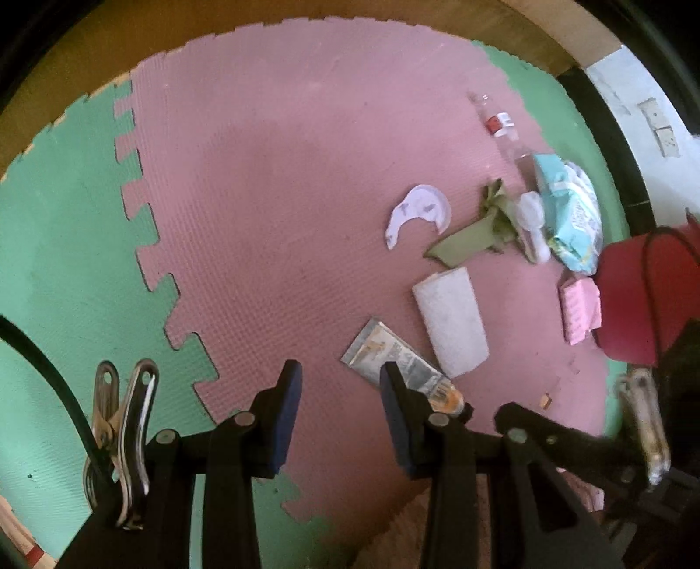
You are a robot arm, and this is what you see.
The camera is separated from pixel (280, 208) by 0.176 meters.
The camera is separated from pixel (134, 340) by 0.145 meters.
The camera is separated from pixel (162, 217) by 0.154 meters.
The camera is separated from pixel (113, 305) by 0.141 meters.
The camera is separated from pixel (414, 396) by 0.091 meters.
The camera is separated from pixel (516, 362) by 0.230 meters.
